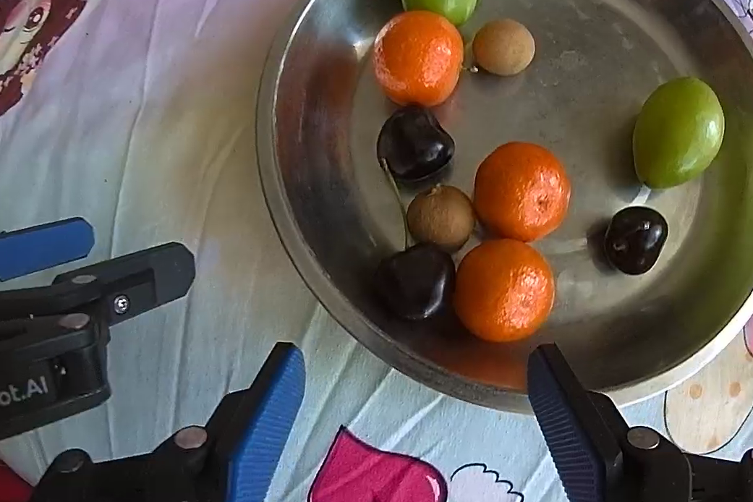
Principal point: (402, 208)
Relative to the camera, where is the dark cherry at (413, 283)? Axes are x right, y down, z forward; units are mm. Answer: (0, 18, 152)
